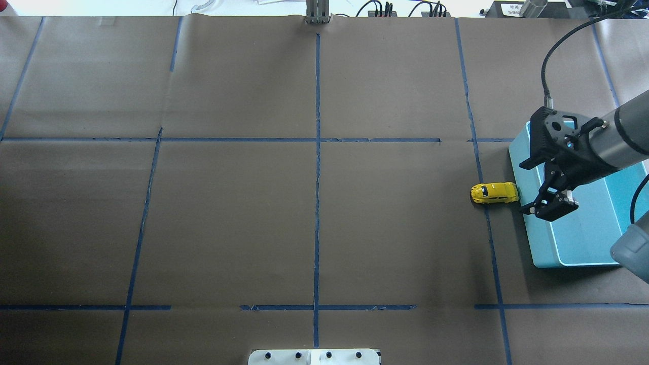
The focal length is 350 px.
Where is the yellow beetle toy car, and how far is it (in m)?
(487, 192), 0.811 m
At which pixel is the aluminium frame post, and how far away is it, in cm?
(317, 11), 99.3 cm
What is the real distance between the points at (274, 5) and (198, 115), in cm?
53.1
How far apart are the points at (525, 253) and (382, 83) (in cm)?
54.5
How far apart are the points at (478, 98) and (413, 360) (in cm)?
66.6
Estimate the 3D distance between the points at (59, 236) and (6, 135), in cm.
32.8
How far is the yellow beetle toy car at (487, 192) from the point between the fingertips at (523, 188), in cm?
16.3
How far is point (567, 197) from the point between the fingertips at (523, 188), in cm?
11.9
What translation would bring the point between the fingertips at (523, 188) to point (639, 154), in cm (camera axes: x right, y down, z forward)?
3.2, -4.6, -20.4
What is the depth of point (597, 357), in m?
0.73
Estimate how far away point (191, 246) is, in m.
0.80
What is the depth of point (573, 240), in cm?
80.8
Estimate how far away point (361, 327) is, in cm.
74.3
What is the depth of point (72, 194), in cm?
83.6
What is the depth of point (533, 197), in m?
0.78
